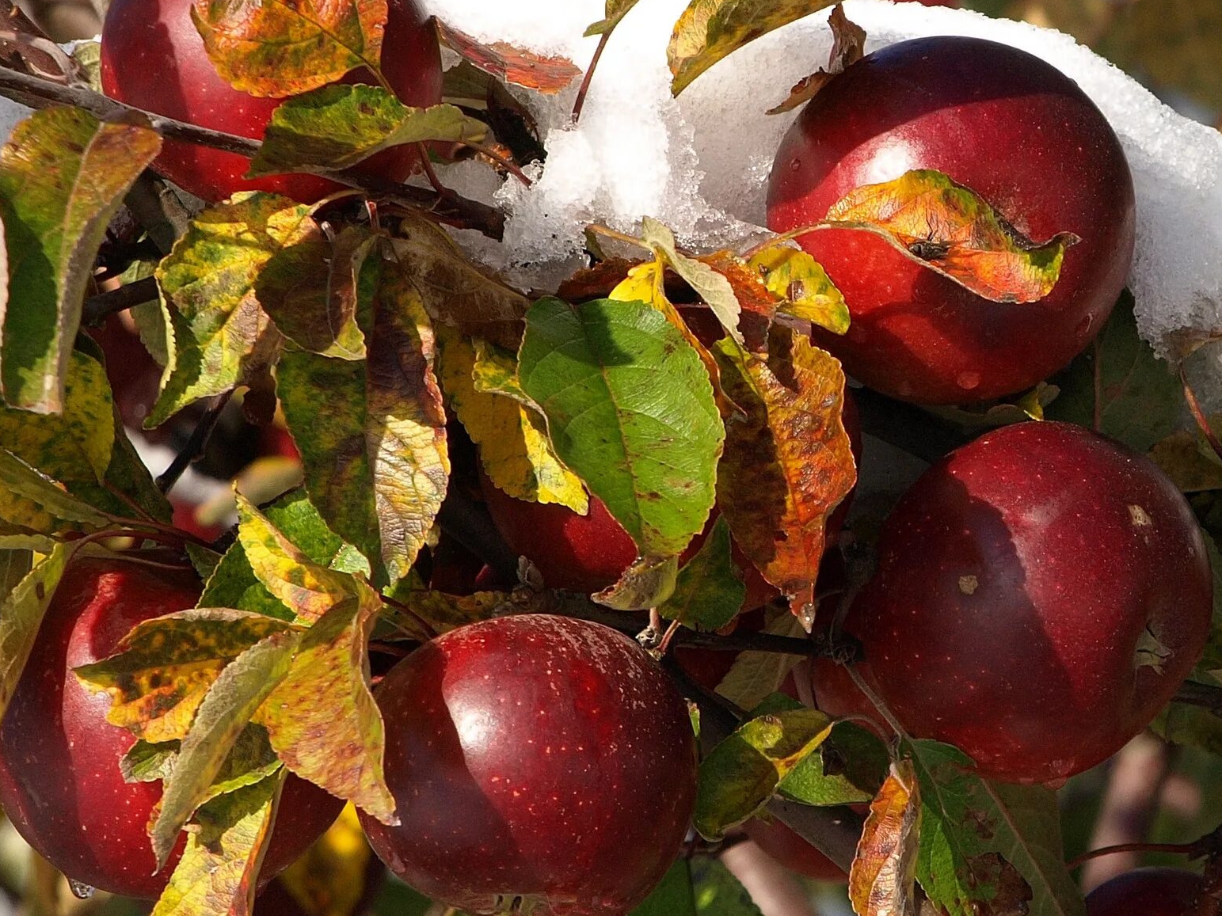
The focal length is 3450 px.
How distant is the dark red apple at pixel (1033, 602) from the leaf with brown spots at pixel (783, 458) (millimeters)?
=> 54 mm
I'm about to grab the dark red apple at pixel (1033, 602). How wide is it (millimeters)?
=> 73 mm
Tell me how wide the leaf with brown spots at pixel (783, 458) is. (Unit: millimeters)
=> 25 mm
